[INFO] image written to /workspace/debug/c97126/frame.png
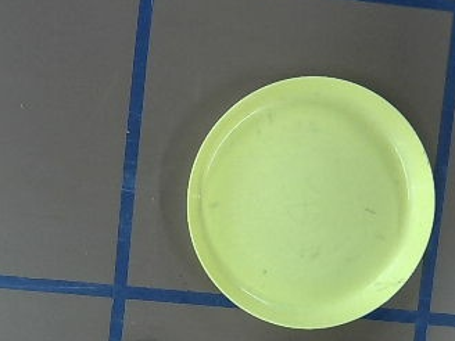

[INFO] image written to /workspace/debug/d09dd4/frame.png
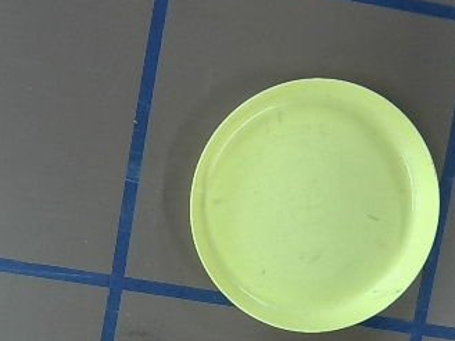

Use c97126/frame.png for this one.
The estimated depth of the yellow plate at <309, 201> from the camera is 19.0 inches.
